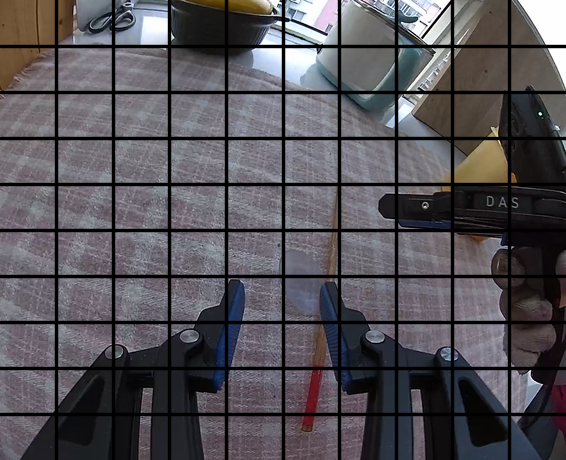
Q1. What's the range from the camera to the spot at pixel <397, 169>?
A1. Approx. 31.8 centimeters.

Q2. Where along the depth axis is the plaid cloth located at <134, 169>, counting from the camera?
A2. Approx. 17.4 centimeters.

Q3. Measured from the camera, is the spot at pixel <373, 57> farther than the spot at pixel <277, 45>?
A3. No.

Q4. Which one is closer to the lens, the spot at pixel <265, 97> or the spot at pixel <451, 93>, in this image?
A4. The spot at pixel <265, 97>.

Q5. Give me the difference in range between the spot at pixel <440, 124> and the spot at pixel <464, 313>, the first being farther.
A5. Approx. 22.5 centimeters.

